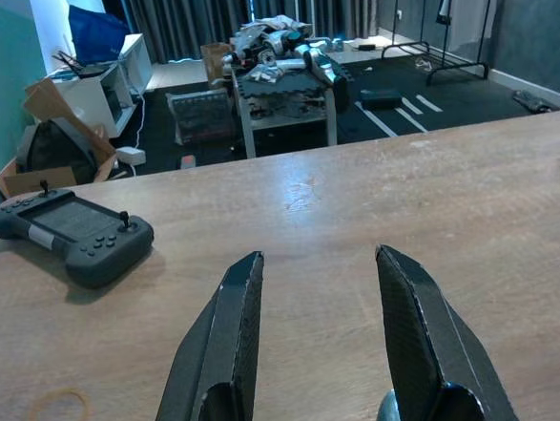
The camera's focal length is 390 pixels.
Question: What's the z-distance of pixel (296, 387) from the camera (cm)? Leave out the unit.
Answer: 26.8

Question: What's the z-distance of pixel (111, 207) from the camera (cm)? Leave out the unit.
Answer: 50.3

Question: What's the z-distance of pixel (555, 221) from the camera (cm)? Leave out the unit.
Answer: 39.7

Question: What's the z-distance of pixel (445, 385) from the camera (cm)? Leave out the unit.
Answer: 6.5

Question: What's the z-distance of pixel (173, 312) from the camera (cm)? Leave out the unit.
Answer: 34.0

Question: What's the z-distance of pixel (274, 63) from the camera (cm)? Leave out the unit.
Answer: 178.7

